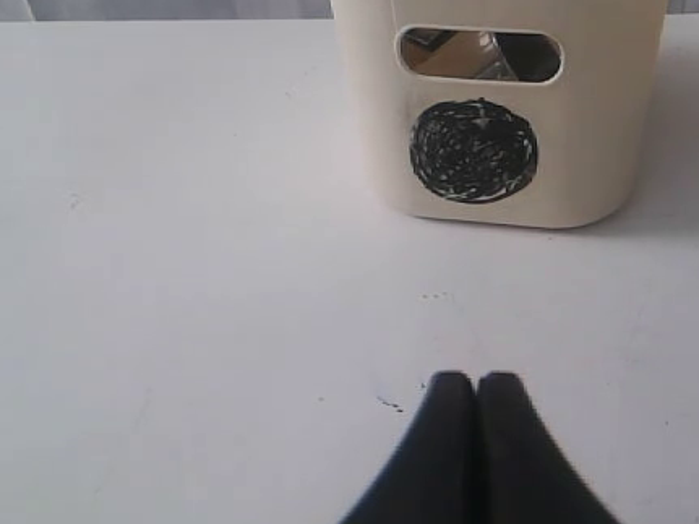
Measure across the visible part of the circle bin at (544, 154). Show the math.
True size ≈ 15.4 cm
Edge pixels: (341, 46), (657, 46)
Apparent size = 657 − 341 = 316 px
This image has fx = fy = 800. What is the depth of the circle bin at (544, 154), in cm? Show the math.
Distance from the camera = focal length × true size / apparent size = 800 × 15.4 / 316 = 39.0 cm
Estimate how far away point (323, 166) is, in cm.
50.3
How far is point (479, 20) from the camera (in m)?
0.356
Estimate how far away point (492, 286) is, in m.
0.402
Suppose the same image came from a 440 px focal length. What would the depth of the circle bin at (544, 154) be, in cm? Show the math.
Distance from the camera = focal length × true size / apparent size = 440 × 15.4 / 316 = 21.4 cm
